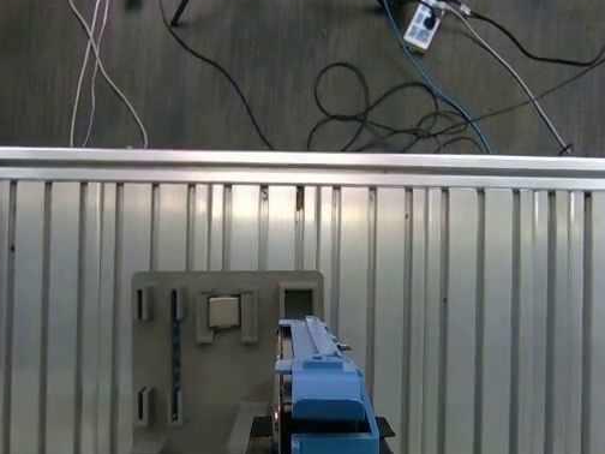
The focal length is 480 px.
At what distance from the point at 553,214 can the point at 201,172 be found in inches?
15.58

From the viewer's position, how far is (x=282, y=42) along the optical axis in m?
1.416

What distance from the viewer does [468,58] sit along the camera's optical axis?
1431 millimetres

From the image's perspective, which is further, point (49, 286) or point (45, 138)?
point (45, 138)

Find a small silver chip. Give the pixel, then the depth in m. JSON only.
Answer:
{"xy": [222, 314], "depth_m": 0.499}

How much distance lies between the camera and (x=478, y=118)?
4.654 feet

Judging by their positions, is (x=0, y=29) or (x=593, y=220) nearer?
(x=593, y=220)

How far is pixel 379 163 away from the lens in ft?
1.754

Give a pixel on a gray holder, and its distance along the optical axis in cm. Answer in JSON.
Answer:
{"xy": [225, 357], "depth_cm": 50.3}

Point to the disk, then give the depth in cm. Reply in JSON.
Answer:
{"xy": [324, 436], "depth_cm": 11.4}

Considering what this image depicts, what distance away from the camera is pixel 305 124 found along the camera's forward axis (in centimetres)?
140.0

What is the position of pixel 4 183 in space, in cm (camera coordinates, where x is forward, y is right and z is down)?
(52.0, -33.3, -4.9)

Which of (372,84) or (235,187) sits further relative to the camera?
(372,84)

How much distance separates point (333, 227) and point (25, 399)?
38.9cm

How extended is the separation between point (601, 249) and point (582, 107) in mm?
1097

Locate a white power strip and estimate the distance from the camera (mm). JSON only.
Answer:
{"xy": [430, 9], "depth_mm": 1412}

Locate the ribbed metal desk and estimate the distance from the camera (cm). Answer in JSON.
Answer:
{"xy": [481, 321], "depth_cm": 52.6}

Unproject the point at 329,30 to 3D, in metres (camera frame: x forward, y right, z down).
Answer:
(1.422, 0.077, -0.570)

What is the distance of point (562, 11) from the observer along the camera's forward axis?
1461 mm

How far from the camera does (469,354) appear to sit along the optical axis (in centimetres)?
52.2

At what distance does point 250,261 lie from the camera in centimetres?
52.2

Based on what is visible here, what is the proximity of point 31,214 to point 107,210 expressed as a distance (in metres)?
0.085
